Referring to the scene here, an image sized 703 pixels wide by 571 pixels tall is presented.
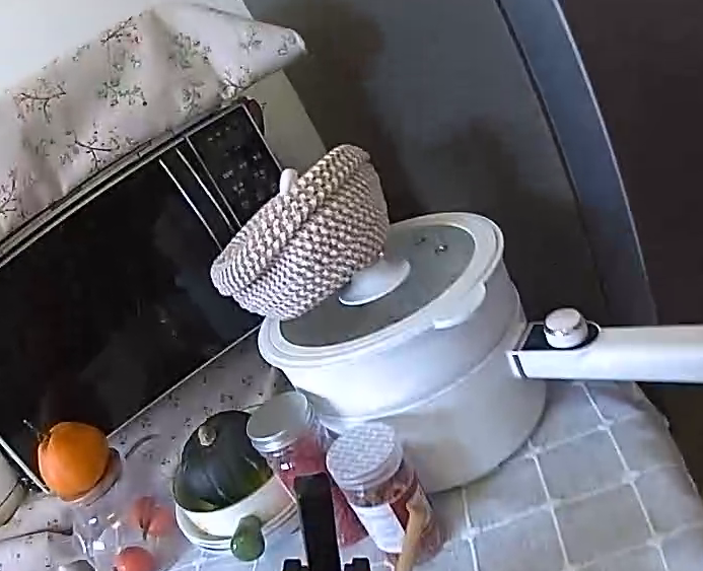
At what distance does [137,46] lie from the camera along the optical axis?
24.27 inches

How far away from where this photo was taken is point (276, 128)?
3.403 ft

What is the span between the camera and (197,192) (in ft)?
2.253

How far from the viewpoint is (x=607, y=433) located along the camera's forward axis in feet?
1.684

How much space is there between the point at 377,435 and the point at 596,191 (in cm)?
32.1

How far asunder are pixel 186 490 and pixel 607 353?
16.64 inches

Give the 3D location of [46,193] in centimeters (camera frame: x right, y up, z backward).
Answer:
(-31.8, 11.1, -60.4)

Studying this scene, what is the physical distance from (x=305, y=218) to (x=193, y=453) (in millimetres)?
277

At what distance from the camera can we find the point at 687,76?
0.561 meters

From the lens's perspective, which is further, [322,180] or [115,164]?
[115,164]

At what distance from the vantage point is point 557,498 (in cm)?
47.9

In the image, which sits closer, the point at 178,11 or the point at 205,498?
the point at 205,498

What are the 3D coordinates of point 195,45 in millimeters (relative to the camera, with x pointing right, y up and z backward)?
(-164, 270, -637)

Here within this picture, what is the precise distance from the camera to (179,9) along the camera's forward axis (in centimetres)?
62.4

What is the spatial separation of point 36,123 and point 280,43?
0.874ft

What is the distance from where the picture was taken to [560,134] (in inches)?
22.53

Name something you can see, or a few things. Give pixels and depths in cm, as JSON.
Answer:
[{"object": "white pot", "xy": [419, 384], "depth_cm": 48.0}]
